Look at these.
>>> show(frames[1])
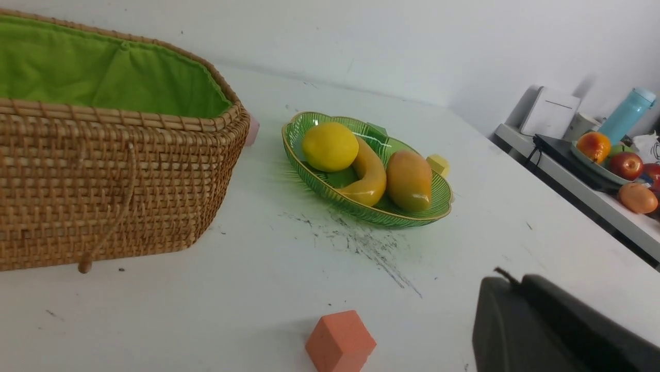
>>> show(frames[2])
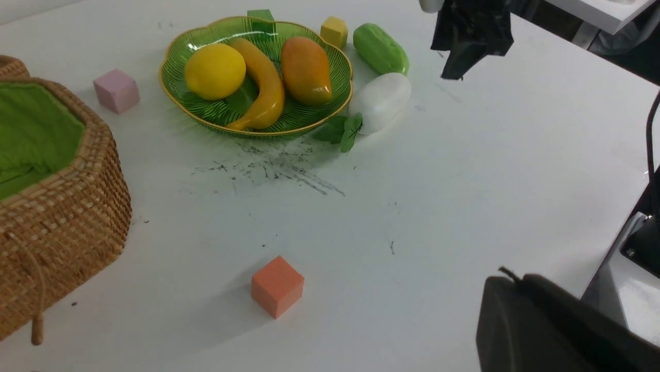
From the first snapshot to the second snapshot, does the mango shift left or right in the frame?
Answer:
Left
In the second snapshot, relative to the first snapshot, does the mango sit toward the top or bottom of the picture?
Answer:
Top
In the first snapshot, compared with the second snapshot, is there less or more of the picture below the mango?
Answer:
Less
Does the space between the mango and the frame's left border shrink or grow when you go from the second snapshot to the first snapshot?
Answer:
Grow
